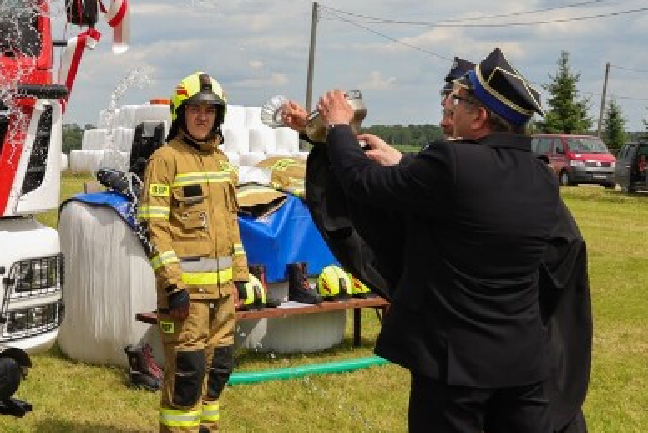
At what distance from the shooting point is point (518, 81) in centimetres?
370

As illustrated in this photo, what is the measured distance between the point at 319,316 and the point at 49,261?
4.26 meters

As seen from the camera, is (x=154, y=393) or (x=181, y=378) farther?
(x=154, y=393)

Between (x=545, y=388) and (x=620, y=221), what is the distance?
20.5 m

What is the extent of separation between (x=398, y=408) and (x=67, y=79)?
3312 millimetres

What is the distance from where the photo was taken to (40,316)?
4708 millimetres

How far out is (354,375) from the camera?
8.14m

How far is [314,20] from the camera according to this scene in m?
31.6

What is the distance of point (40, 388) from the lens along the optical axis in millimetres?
7132

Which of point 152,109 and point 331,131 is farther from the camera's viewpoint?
point 152,109

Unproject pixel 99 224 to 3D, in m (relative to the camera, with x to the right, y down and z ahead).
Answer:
(-1.61, 0.06, 7.89)

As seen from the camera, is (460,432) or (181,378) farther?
(181,378)

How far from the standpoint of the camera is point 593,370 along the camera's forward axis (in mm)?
9133

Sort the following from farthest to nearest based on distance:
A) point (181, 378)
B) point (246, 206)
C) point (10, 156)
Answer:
point (246, 206), point (181, 378), point (10, 156)

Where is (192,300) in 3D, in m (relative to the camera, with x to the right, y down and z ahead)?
(-0.67, 0.43, 5.70)

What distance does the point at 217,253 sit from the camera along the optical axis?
5747 millimetres

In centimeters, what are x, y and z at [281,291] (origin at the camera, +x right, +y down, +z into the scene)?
(-33, 58, 867)

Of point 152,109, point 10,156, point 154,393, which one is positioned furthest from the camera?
point 152,109

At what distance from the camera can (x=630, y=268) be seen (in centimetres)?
1578

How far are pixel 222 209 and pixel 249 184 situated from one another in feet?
10.2

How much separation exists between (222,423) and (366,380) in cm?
163

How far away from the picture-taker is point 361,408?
7.16m

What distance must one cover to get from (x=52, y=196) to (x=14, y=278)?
0.48m
